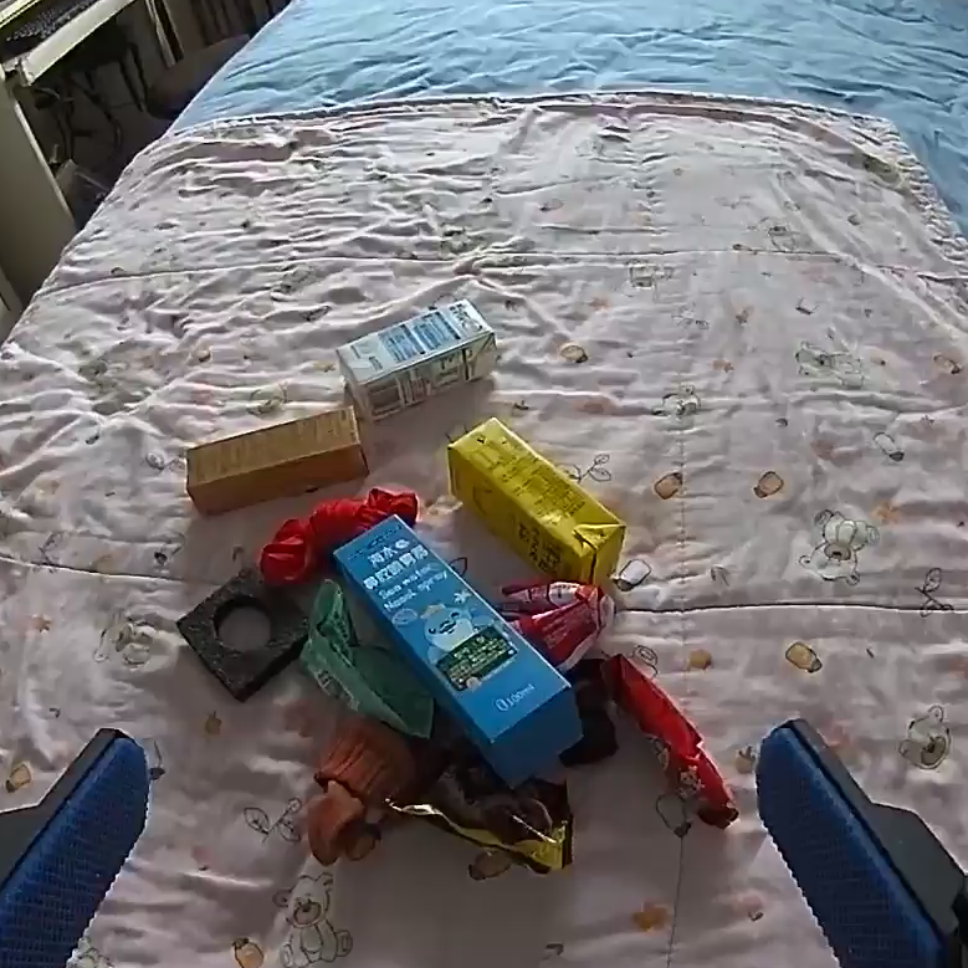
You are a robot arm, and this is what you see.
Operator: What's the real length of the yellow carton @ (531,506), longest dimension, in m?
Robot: 0.127
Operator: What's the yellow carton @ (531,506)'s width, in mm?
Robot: 56
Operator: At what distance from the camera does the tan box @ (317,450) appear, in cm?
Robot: 51.0
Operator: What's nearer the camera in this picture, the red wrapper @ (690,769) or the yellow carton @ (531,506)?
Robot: red wrapper
